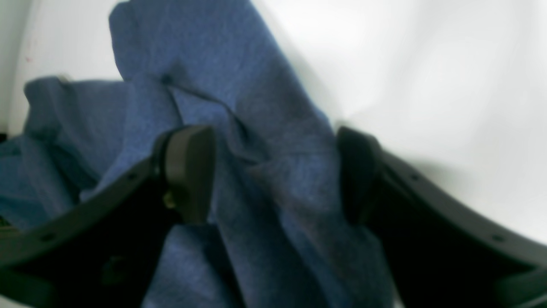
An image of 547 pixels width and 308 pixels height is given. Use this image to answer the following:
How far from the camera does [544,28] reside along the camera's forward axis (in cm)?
8.9

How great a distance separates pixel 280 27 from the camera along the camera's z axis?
147mm

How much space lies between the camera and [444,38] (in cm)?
10.6

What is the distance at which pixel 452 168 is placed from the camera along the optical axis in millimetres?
106
